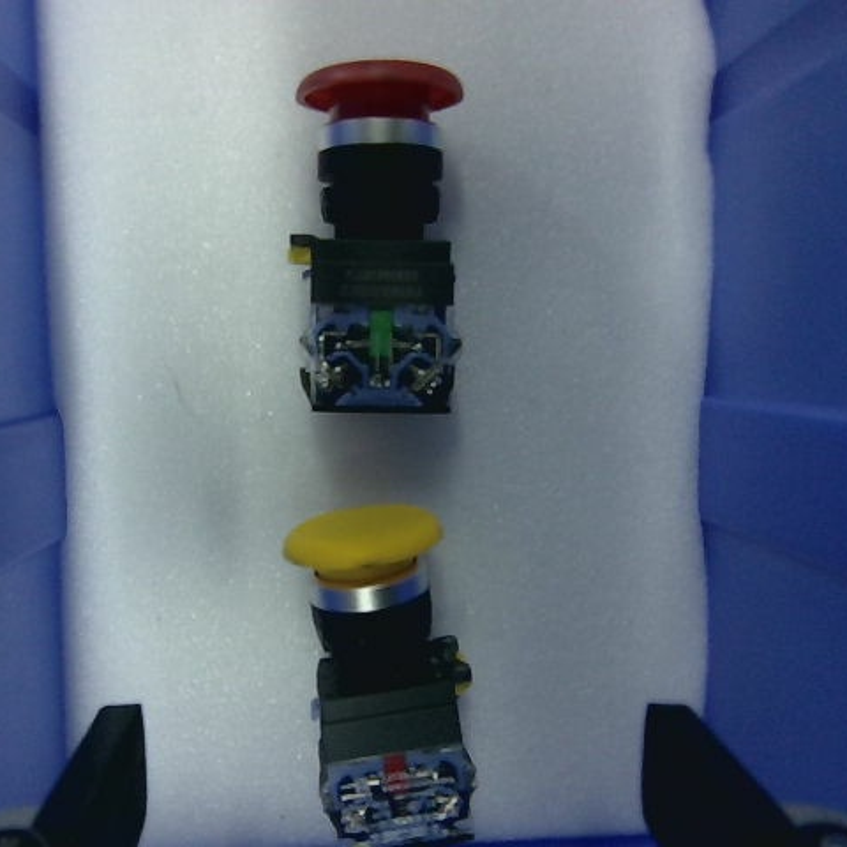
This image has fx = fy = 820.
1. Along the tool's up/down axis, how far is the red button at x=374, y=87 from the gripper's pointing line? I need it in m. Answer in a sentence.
The gripper's vertical error to the red button at x=374, y=87, expressed in its own frame, is 0.13 meters up.
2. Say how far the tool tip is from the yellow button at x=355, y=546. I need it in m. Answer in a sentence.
Measured at the fingertips, my distance to the yellow button at x=355, y=546 is 0.05 meters.
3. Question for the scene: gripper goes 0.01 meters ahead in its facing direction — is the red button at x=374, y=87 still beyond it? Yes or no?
yes
